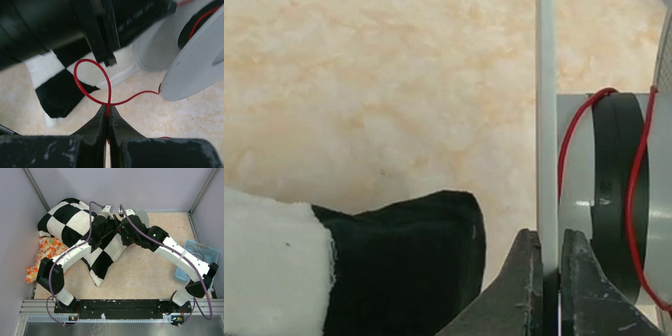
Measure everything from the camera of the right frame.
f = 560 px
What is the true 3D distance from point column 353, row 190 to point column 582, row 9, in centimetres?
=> 34.8 centimetres
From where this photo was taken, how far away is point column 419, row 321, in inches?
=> 10.1 inches
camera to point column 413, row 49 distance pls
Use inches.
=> 20.0 inches
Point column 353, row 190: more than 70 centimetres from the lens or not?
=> nope
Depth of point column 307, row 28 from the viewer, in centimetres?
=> 48.3 centimetres
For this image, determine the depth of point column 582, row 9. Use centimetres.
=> 61.6 centimetres
